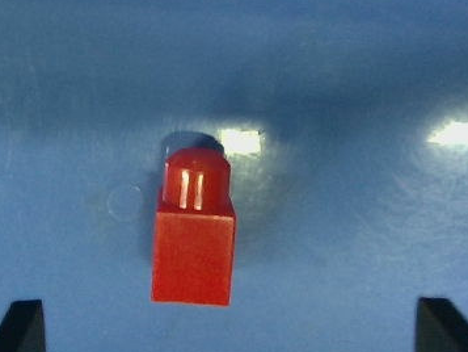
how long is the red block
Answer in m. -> 0.059 m
